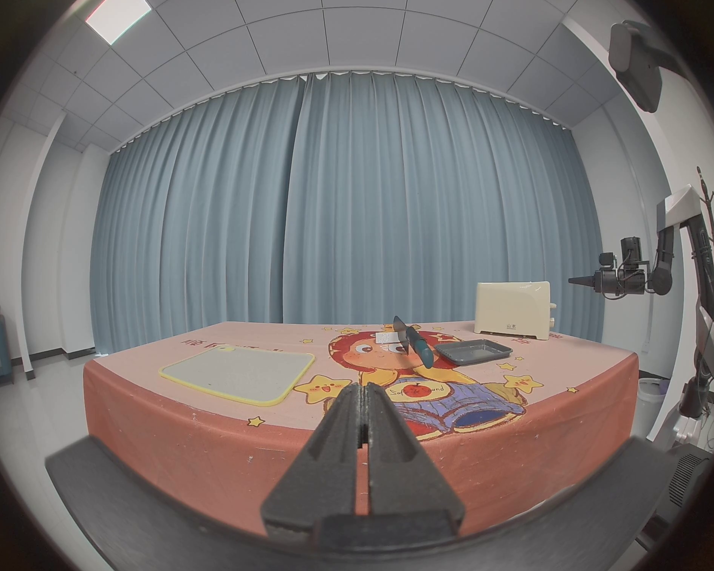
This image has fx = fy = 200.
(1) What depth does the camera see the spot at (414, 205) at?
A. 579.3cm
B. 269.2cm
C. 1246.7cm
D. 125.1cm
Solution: D
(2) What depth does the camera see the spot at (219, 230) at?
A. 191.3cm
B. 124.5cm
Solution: B
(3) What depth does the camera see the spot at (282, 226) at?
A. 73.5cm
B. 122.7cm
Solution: B
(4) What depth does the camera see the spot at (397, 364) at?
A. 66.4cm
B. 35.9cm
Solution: B
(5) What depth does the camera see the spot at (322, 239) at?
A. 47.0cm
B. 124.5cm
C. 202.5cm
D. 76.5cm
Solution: B
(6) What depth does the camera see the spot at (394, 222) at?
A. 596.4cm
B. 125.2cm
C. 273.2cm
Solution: B
